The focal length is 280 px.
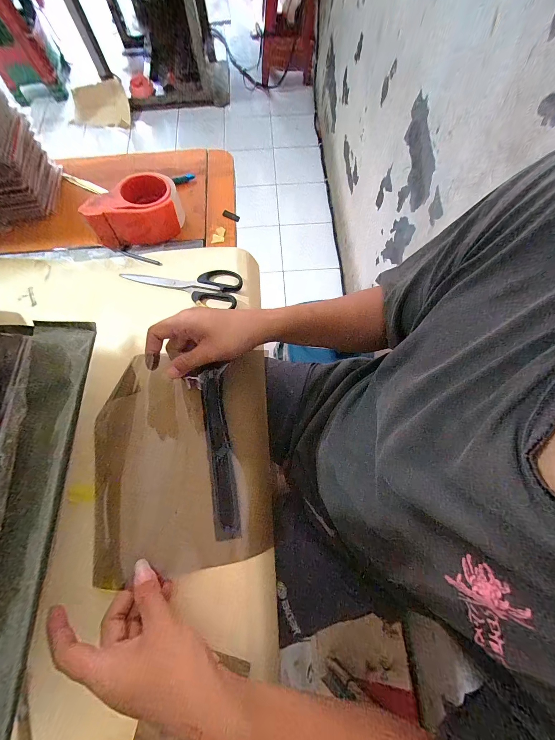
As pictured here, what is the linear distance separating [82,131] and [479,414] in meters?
2.90

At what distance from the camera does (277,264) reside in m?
1.41

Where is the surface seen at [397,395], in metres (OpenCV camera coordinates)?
(0.129, 0.028, 0.296)

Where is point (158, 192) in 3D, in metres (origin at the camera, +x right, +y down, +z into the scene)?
(-0.193, -0.288, 0.449)

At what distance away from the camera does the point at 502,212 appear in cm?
20.9

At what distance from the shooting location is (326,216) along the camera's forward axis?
1.60m

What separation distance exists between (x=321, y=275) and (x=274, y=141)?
1.26 meters

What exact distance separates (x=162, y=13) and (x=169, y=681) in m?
3.04

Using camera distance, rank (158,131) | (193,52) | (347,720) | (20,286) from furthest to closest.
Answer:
1. (158,131)
2. (193,52)
3. (20,286)
4. (347,720)

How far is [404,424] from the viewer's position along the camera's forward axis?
0.897 ft

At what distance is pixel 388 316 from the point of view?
0.40 meters

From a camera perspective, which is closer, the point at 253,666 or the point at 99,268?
the point at 253,666

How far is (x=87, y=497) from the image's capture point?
34.6 centimetres

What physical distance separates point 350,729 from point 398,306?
1.452 ft

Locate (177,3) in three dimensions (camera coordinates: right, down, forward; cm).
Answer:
(-61.1, -223.5, 168.7)

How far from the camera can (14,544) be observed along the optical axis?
24.4cm

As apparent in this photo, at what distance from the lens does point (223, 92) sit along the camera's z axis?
195.8cm

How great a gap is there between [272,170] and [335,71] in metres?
0.62

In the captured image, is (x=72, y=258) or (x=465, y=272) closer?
(x=465, y=272)

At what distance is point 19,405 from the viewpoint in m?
0.28

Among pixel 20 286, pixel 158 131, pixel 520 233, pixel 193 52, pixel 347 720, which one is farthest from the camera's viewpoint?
pixel 158 131

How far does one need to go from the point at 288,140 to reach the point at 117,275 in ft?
6.16

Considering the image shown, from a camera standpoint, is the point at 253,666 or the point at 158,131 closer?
the point at 253,666
